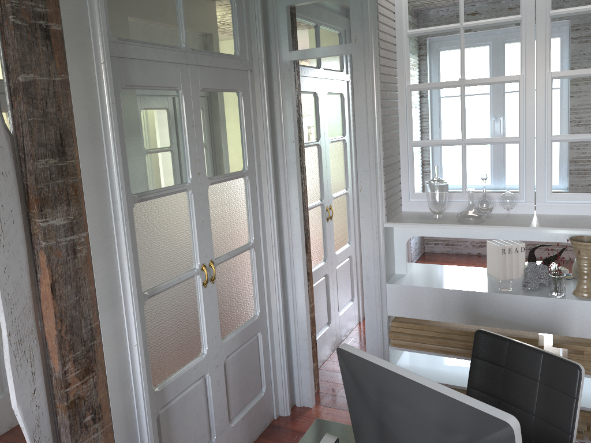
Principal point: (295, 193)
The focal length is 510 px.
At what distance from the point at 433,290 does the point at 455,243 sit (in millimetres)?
3868

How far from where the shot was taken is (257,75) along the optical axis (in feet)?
9.36

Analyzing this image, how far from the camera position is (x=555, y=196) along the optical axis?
2719 mm

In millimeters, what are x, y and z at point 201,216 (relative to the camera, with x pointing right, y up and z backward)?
(-453, -114, -2456)

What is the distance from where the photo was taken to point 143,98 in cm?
213

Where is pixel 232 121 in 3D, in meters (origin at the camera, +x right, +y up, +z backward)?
(-0.33, 0.38, -2.72)

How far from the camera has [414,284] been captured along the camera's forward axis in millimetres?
2830

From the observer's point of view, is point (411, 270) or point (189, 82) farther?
point (411, 270)

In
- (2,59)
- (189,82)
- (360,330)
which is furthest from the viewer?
(360,330)

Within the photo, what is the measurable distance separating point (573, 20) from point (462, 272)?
1.46 meters

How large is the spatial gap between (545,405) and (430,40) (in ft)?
6.42

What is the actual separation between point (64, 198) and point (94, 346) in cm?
55

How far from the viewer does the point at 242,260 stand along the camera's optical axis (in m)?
2.81

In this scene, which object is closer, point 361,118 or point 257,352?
point 361,118

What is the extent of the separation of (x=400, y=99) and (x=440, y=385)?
2.15 meters

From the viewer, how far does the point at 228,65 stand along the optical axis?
2.64 m

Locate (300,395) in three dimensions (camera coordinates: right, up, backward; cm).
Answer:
(3, -128, -323)

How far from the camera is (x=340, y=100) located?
4116 millimetres

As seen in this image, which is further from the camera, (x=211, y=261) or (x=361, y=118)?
(x=361, y=118)

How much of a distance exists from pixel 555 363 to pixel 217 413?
1.62 m

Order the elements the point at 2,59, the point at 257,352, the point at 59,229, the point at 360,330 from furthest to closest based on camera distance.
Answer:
the point at 360,330, the point at 257,352, the point at 59,229, the point at 2,59

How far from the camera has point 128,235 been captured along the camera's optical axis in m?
1.94

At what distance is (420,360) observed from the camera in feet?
10.1
